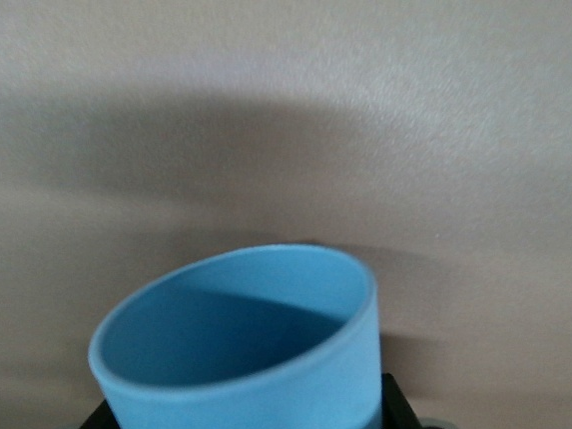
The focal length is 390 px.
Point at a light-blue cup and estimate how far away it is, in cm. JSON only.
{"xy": [237, 367], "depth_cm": 14.6}
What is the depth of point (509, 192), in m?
0.130
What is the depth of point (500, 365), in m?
0.149
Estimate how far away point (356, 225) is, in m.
0.135
